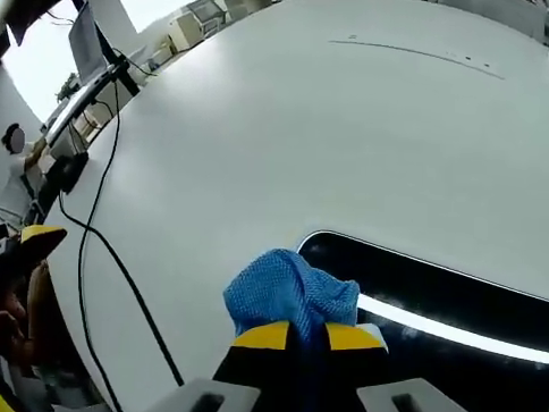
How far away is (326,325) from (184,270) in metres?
0.124

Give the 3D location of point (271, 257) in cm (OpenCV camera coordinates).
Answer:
(-0.2, 2.6, 12.2)

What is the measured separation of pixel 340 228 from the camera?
155 millimetres

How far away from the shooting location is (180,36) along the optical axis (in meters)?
3.107

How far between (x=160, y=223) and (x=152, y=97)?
377 millimetres

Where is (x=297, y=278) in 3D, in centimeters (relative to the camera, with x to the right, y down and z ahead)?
(1.1, 3.5, 11.0)

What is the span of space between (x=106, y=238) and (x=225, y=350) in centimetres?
20.5

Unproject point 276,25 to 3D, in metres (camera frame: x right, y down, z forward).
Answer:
(-0.007, -0.470, 0.491)

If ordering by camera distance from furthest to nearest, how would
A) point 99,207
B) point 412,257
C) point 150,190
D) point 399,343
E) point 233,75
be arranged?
point 233,75 → point 99,207 → point 150,190 → point 412,257 → point 399,343

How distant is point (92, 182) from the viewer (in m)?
0.333

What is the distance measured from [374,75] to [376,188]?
0.179 metres

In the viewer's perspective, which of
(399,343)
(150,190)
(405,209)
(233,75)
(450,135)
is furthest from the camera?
(233,75)

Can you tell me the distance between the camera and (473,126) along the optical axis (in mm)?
167

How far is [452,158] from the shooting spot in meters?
0.157

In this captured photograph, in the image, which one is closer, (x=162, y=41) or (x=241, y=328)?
(x=241, y=328)

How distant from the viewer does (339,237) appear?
0.149 meters

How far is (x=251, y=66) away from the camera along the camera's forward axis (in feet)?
1.149

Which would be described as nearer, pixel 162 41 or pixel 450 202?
pixel 450 202

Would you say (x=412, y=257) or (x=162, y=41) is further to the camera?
(x=162, y=41)

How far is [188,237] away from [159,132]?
214 mm

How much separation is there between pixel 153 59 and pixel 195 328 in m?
4.780

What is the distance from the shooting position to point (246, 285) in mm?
118

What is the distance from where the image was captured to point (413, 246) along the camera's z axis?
133mm
